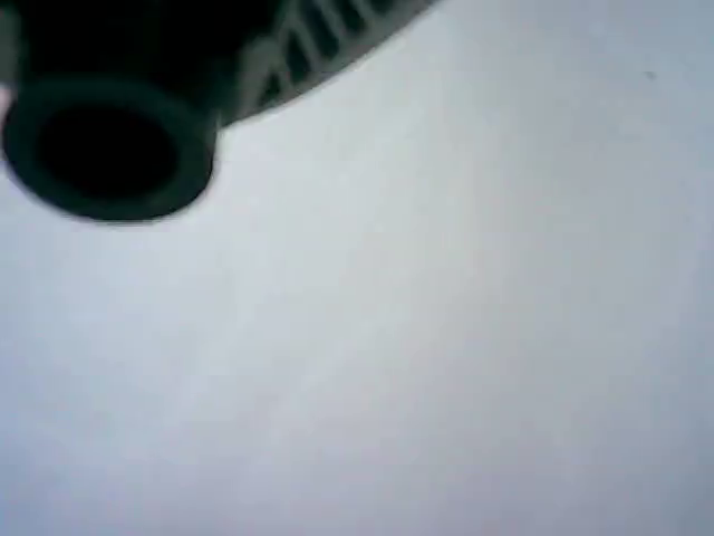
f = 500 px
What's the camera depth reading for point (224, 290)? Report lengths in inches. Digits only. 9.2
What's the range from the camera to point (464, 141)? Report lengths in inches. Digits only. 8.4
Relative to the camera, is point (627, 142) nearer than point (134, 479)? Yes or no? Yes.
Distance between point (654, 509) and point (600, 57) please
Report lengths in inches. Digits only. 9.4
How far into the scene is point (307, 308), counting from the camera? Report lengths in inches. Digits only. 9.3
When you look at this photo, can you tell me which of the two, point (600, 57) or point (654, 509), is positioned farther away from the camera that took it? point (654, 509)
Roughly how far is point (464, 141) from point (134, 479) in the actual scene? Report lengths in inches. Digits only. 9.4
